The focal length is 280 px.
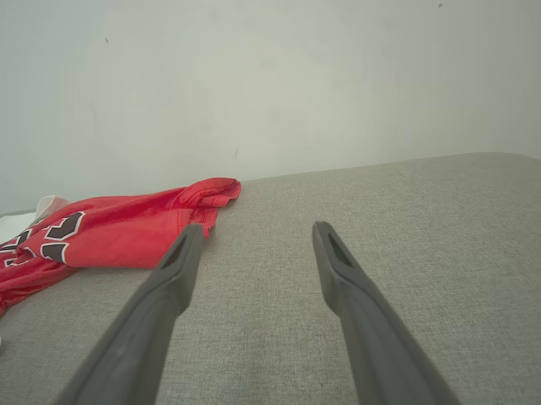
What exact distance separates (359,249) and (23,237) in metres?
0.358

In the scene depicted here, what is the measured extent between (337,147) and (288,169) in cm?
11.2

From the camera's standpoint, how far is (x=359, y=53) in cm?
51.0

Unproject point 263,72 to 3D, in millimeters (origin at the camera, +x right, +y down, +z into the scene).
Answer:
(-13, -244, 536)

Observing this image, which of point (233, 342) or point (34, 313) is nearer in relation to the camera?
point (233, 342)

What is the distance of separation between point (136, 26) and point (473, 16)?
0.582 m

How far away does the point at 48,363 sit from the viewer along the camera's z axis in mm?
194

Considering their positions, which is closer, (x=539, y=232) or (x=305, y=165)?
(x=539, y=232)

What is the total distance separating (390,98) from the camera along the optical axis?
1.768 ft

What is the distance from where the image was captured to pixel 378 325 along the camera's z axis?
6.6cm

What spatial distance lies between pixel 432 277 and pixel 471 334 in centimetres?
5.1

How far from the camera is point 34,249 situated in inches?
10.69

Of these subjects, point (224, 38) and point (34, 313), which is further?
point (224, 38)

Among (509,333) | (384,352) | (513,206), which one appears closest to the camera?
(384,352)

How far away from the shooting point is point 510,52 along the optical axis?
0.486m

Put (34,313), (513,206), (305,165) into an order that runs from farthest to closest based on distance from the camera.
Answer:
(305,165) → (513,206) → (34,313)

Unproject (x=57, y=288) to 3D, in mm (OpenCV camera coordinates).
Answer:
(-215, 87, 265)

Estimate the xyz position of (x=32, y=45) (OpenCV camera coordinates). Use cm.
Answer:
(-46.0, -30.6, 53.1)

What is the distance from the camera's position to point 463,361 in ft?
0.514

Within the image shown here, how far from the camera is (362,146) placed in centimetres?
58.4

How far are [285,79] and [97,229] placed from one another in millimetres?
420

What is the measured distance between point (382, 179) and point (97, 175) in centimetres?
62.1

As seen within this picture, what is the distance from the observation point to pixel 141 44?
525mm
